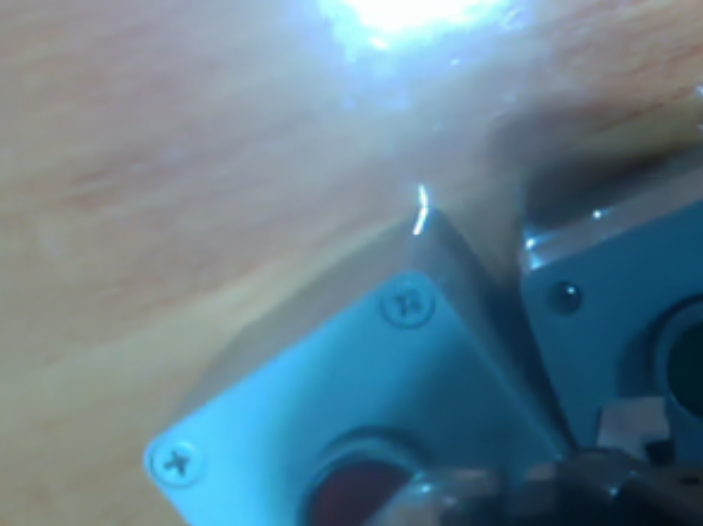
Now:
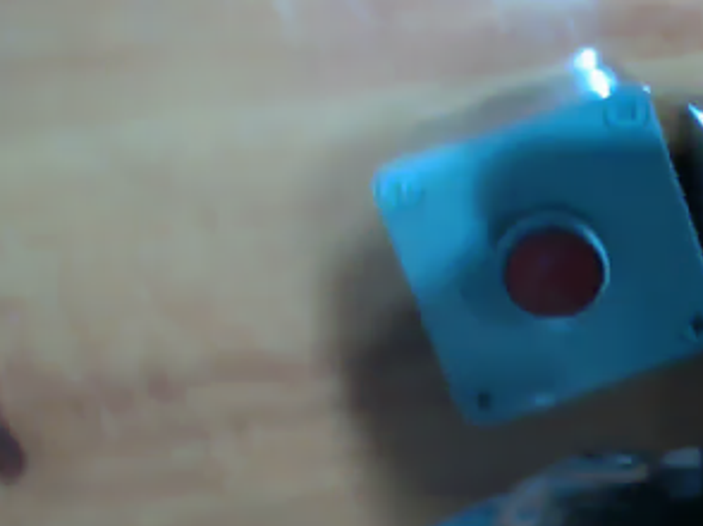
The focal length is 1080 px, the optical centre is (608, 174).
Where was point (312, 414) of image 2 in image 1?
out of view
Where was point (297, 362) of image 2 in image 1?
out of view
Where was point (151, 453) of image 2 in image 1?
out of view
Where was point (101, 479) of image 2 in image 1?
out of view
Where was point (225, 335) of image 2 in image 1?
out of view
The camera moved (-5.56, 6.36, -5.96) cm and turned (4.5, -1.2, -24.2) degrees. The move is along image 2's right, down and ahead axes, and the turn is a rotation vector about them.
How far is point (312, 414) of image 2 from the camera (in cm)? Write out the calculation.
Match in image 1: out of view, so can't triangulate
Estimated depth ≈ 29.8 cm
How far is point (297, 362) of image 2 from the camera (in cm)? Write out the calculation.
Match in image 1: out of view, so can't triangulate
Estimated depth ≈ 29.6 cm
